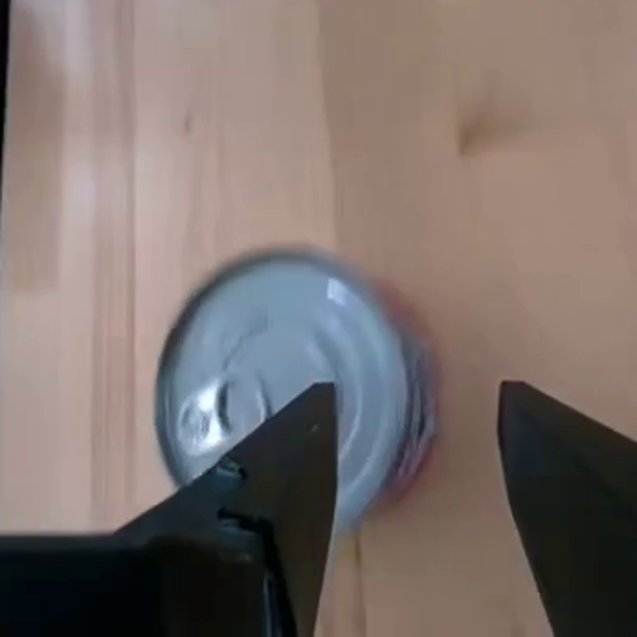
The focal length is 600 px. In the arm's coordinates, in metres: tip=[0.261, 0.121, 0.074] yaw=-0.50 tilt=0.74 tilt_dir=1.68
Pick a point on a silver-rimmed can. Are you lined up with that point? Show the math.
Silver-rimmed can: pixel (287, 325)
Going straight down, the gripper lands at: (516, 420)
Error right in the picture ≈ -0.058 m
Error up in the picture ≈ 0.027 m
Picture right, in the arm's axes = (cos(yaw), sin(yaw)) = (cos(-0.50), sin(-0.50)) = (0.878, -0.479)
Picture up, in the arm's axes = (-sin(yaw), cos(yaw)) = (0.479, 0.878)
Move = error right × picture right + error up × picture up = -0.058 × (0.878, -0.479) + 0.027 × (0.479, 0.878) = (-0.038, 0.051) m
Goal = tip + move = (0.261, 0.121) + (-0.038, 0.051) = (0.223, 0.172) m
Distance to move = √((-0.038)² + 0.051²) = 0.064 m
Lined up (within 0.02 m)? 0.064 ≥ 0.02, so no
